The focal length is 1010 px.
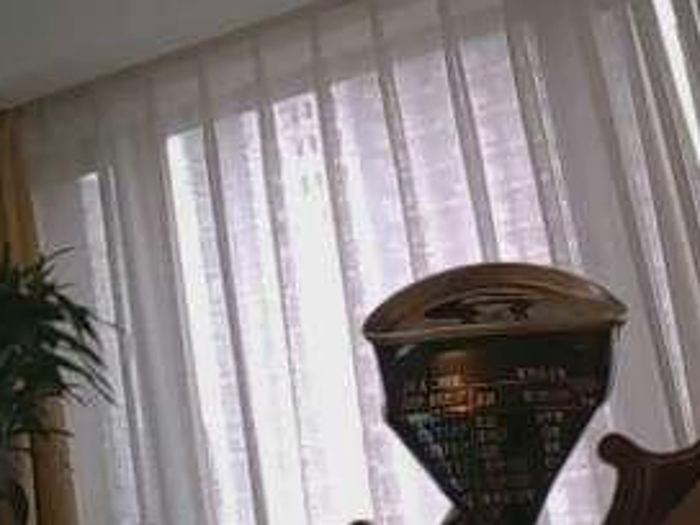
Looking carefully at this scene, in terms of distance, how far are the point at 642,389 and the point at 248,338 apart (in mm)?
1111

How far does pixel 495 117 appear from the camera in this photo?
8.897ft

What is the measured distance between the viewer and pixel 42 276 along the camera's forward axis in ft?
8.390

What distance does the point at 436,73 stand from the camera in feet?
9.212

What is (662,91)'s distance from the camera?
254.1 centimetres

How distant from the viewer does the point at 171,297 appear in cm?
304.0

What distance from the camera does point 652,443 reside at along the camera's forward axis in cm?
238.3

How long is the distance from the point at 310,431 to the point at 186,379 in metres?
0.435

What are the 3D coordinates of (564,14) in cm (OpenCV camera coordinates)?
(57.8, -66.0, 268.9)

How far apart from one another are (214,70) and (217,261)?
0.582 meters

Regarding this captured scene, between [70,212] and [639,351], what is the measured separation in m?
1.822

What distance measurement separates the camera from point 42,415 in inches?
96.88

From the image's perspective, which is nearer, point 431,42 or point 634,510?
point 634,510

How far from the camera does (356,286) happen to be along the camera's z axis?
9.105 ft

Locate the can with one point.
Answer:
(495,382)

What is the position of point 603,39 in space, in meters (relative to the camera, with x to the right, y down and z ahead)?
(0.670, -0.583, 2.633)

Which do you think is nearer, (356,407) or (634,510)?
(634,510)

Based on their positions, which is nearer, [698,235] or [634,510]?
[634,510]
